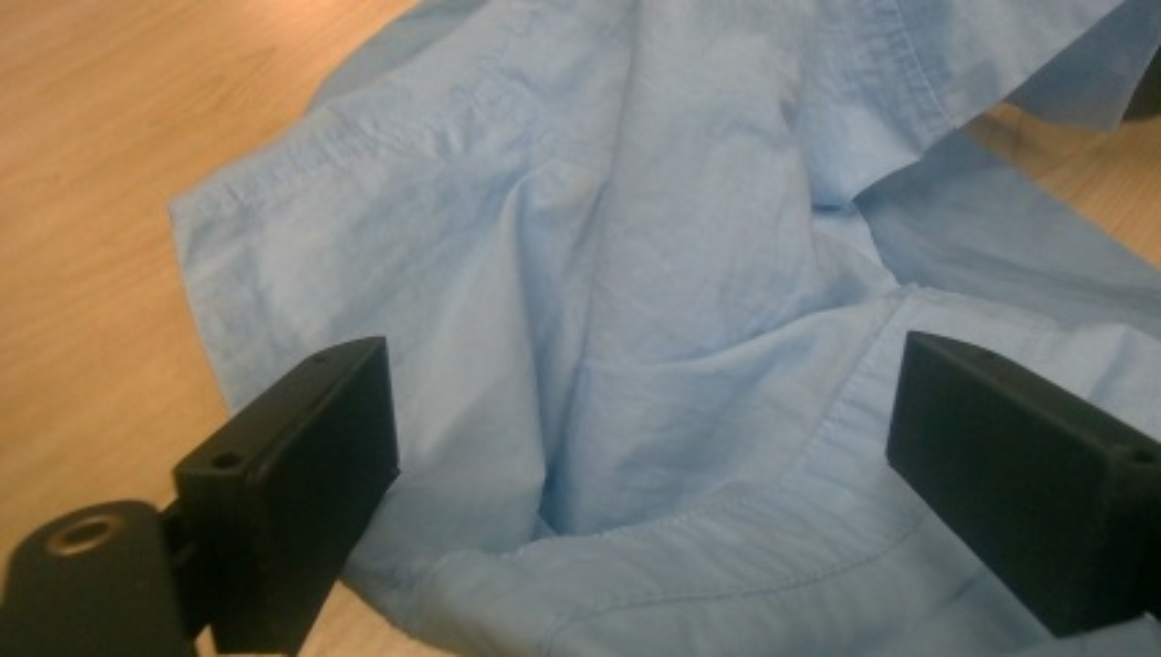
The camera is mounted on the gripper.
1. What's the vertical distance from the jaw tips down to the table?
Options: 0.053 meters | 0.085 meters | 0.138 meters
0.053 meters
